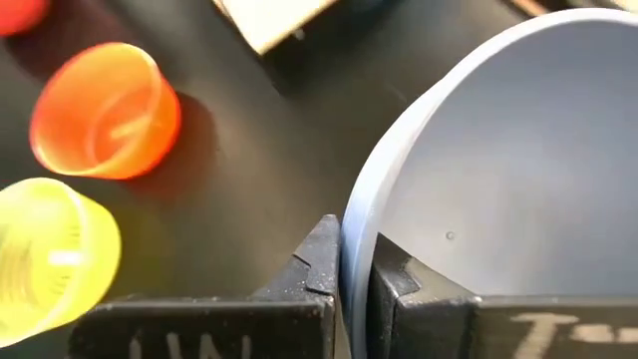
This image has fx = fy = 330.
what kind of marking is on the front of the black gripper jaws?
white lettering
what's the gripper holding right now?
the rim of a pale grey-blue bowl
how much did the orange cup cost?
can't tell from the photo
How wide is the orange bowl near (x=105, y=110), so I know how far to open the claw? Use centimetres. No need to be exact.
Roughly 12 centimeters
